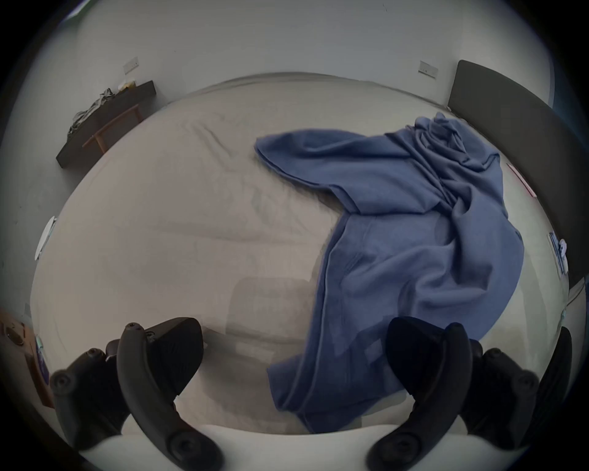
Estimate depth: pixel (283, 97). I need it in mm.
378 mm
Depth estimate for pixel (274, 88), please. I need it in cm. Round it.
48 cm
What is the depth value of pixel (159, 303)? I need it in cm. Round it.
9 cm
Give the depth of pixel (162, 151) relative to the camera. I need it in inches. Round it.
9 in
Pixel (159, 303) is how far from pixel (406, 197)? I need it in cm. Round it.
22 cm
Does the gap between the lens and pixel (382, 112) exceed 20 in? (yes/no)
no
